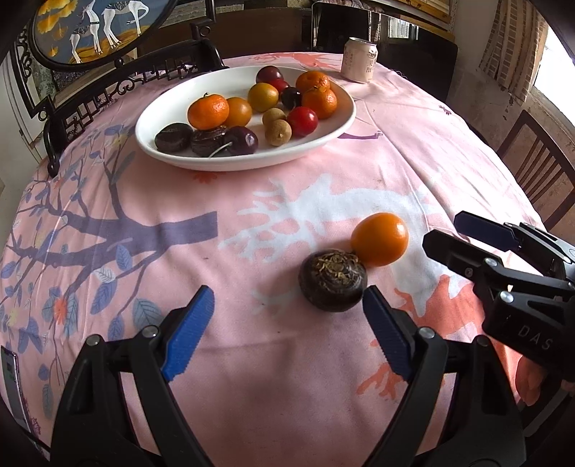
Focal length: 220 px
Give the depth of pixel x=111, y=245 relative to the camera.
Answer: 14.5 centimeters
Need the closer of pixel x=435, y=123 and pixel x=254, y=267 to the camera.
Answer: pixel x=254, y=267
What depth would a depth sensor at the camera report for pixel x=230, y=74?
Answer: 28.2 centimeters
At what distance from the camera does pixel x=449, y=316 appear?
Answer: 12.3 centimeters
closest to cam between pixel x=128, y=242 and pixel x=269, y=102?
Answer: pixel x=128, y=242
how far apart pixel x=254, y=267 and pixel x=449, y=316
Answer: 15.1 centimeters
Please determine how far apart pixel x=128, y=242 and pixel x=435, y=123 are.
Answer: 43.1 centimeters
